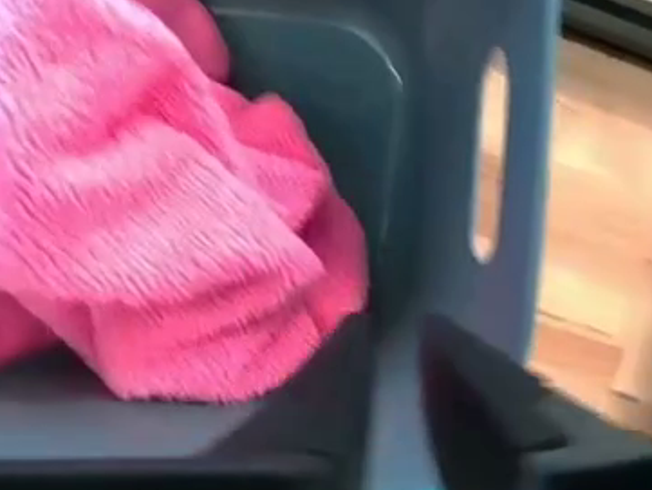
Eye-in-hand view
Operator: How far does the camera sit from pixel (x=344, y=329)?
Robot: 0.095 m
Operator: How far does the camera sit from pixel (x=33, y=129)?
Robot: 0.149 m
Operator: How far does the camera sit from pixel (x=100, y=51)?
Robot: 0.155 m
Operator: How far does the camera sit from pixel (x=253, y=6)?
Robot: 0.248 m
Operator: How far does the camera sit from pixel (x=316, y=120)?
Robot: 0.254 m
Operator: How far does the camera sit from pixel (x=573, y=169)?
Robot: 0.259 m
